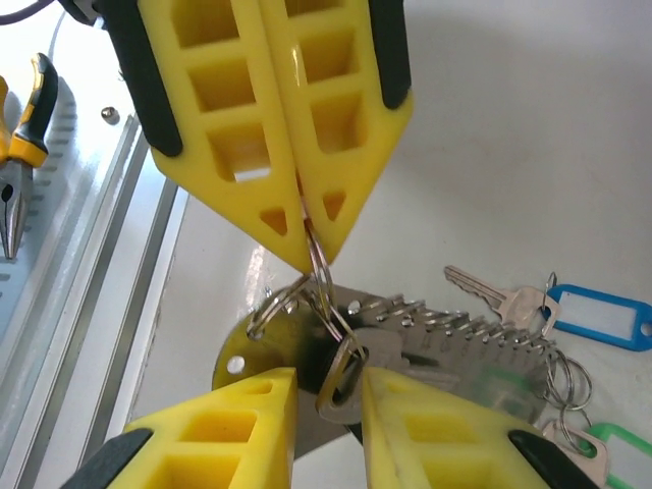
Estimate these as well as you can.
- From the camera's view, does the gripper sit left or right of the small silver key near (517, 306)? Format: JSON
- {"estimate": "left"}
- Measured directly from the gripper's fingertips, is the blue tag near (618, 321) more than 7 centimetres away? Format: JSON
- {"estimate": true}
